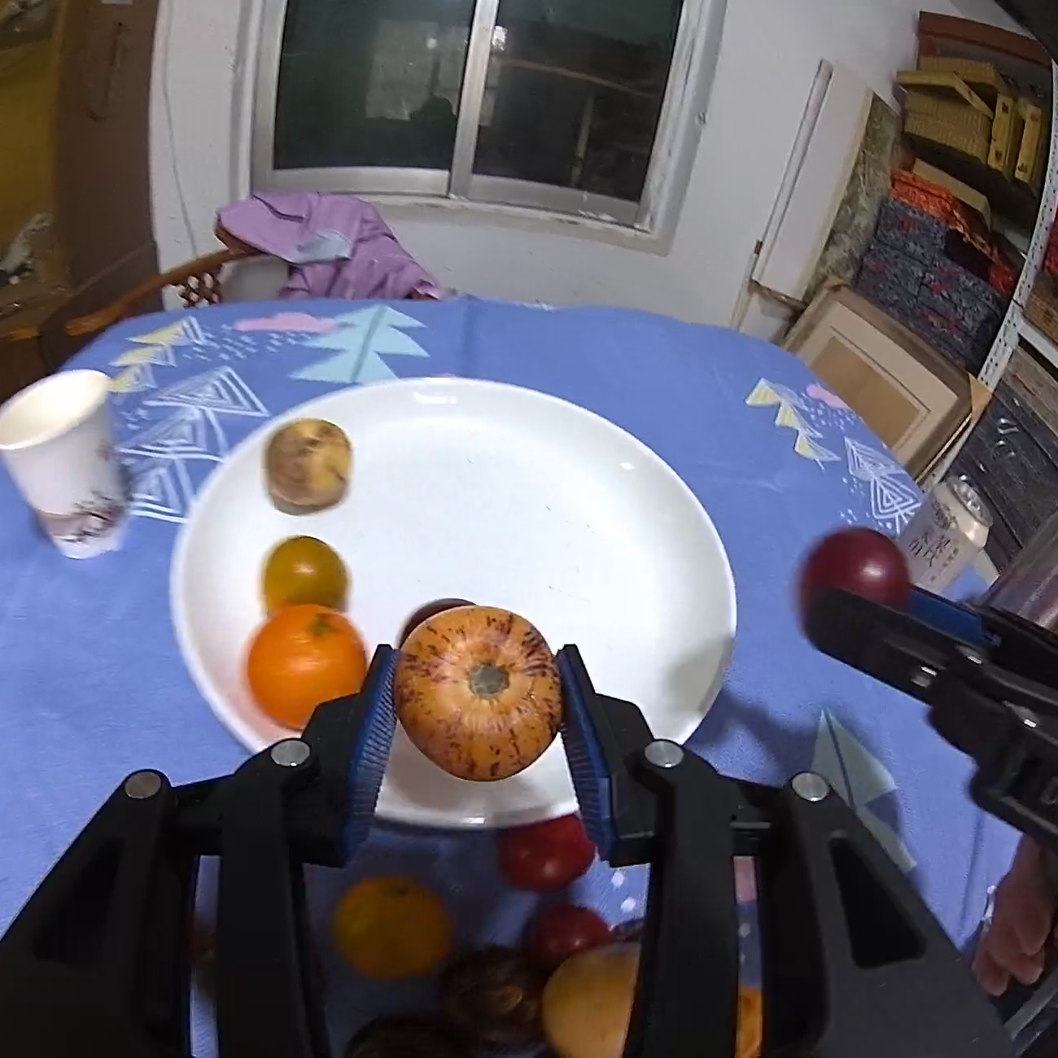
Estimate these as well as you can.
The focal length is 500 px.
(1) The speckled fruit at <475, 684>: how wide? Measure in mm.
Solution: 36
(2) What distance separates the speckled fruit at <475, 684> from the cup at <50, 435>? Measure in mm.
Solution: 214
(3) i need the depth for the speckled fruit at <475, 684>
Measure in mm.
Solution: 101
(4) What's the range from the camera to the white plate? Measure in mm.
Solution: 279
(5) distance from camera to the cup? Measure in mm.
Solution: 161
